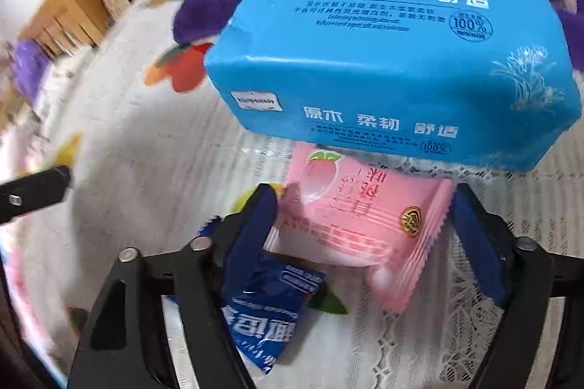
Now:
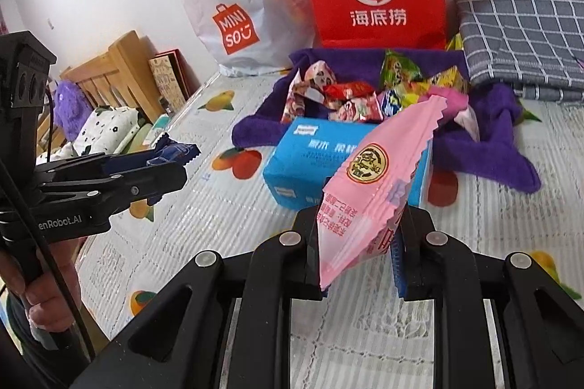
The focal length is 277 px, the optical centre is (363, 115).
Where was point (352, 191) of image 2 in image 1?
moved
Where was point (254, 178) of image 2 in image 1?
[204, 87]
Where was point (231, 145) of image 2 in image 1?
[172, 42]
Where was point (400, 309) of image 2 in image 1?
hidden
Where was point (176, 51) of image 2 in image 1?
out of view
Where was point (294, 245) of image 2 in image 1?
on the gripper
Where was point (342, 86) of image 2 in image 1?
out of view
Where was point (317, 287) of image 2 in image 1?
on the gripper
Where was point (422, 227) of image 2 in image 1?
on the gripper
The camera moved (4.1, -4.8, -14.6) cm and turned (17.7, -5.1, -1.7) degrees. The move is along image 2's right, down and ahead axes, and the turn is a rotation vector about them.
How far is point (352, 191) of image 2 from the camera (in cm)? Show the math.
Match in image 1: it moved, so can't triangulate
Depth: about 8.3 cm
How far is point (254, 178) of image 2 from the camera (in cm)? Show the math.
Match in image 1: (204, 87)
Lens distortion: too large to triangulate
Depth: about 32.6 cm
